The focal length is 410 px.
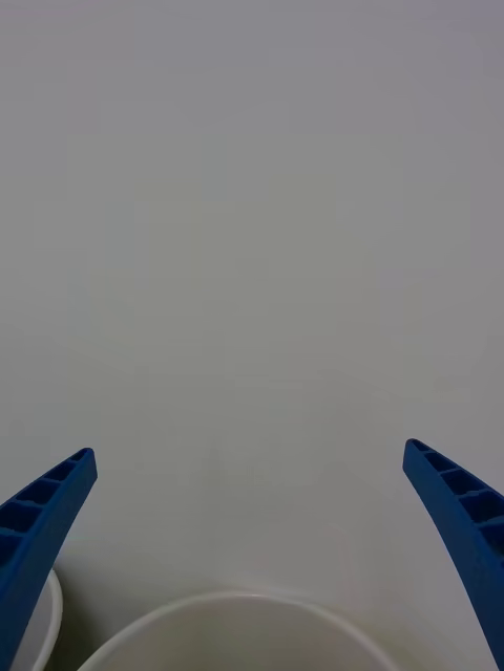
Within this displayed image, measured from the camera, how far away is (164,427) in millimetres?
269

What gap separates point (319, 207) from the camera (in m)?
0.245

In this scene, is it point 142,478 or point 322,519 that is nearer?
point 322,519

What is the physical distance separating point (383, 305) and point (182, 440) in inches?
5.97

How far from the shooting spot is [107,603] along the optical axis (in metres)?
0.298

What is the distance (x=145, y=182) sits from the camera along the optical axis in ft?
0.863

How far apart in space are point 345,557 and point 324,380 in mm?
112

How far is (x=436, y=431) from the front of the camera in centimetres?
23.8

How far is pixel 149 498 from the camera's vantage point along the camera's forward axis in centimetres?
27.7

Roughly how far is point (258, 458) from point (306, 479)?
0.103 ft

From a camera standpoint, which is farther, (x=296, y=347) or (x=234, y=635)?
(x=234, y=635)

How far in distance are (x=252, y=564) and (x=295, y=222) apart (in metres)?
0.223

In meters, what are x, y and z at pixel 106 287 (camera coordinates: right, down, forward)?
(-0.094, -0.032, 0.268)

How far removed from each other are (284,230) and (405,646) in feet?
0.896

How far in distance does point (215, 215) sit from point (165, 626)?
268 mm

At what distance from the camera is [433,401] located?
0.782ft

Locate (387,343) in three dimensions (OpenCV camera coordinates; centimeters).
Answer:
(8.1, 0.4, 24.2)

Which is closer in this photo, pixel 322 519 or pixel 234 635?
pixel 322 519

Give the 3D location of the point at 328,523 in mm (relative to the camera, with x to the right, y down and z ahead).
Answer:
(48, 115, 252)

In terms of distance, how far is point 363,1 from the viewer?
9.22 inches

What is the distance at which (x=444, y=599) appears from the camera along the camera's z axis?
246mm
